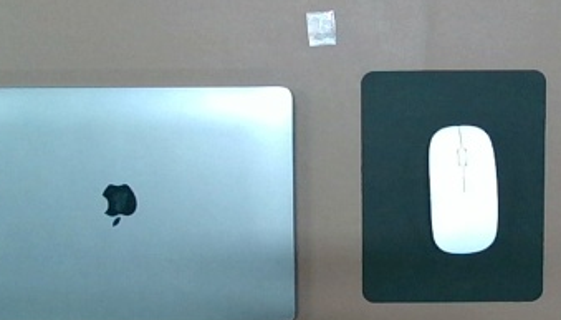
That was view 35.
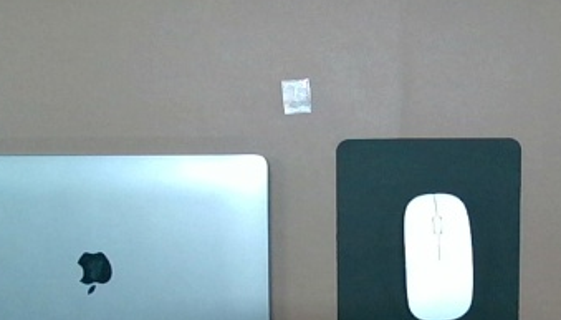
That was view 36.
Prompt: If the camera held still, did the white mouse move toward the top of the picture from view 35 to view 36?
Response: no

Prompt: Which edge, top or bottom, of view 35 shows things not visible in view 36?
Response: bottom

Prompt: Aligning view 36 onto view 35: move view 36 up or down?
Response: up

